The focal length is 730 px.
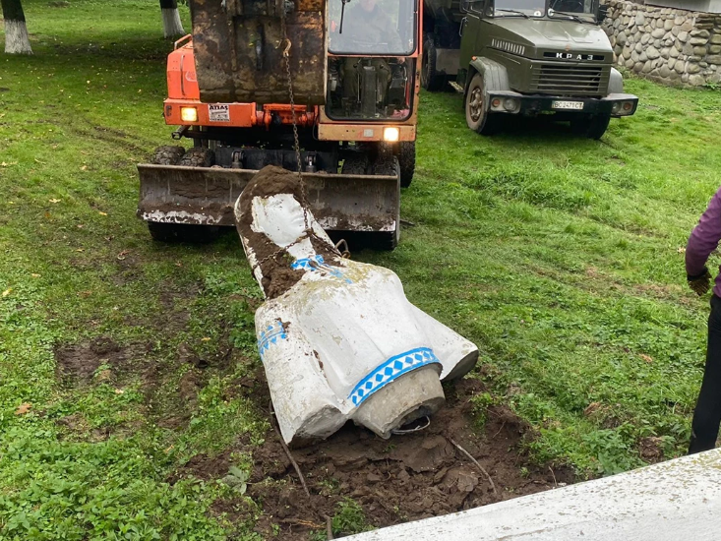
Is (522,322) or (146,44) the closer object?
(522,322)

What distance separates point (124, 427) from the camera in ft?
13.8

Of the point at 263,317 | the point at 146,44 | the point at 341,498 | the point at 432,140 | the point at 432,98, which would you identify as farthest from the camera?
the point at 146,44

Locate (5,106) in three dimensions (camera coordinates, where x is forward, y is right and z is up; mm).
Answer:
(12526, -6007, 2772)

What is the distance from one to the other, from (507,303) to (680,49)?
12.8m

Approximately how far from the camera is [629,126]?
42.1 ft

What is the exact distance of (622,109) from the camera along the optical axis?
11382 millimetres

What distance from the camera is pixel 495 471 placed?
398 cm

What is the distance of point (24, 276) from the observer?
612 cm

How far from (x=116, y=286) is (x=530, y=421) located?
3.64 meters

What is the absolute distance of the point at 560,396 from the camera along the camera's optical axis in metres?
4.51

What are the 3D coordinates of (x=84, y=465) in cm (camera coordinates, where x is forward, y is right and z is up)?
(378, -141, -100)

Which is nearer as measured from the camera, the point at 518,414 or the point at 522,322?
the point at 518,414

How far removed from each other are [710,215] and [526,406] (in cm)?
160

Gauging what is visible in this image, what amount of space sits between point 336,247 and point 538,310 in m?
1.75

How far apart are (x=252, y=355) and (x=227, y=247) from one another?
233cm

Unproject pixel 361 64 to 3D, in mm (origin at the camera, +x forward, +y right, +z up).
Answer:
(7377, 11, 2080)

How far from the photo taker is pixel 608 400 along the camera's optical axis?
14.6 feet

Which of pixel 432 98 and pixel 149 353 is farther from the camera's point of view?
pixel 432 98

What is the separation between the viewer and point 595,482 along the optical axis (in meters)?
2.81

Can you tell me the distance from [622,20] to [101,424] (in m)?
17.3

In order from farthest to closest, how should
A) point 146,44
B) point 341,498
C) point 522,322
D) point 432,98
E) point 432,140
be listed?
point 146,44 → point 432,98 → point 432,140 → point 522,322 → point 341,498

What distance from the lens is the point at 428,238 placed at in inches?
292
